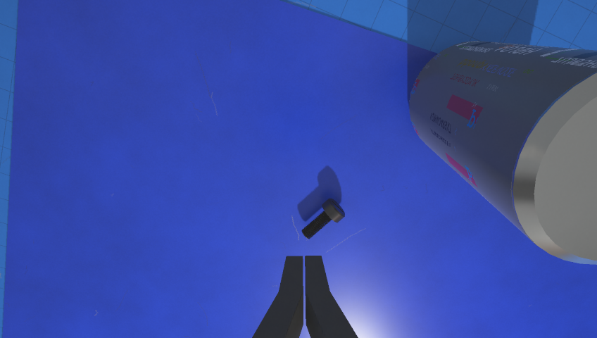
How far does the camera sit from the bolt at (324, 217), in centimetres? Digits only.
23.9
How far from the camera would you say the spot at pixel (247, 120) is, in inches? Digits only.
9.0
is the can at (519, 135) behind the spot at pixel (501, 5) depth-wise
no
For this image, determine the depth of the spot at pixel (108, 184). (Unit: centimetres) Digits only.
24.3
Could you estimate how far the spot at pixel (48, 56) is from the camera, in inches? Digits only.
8.5
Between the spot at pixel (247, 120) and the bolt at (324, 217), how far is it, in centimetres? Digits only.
7.7
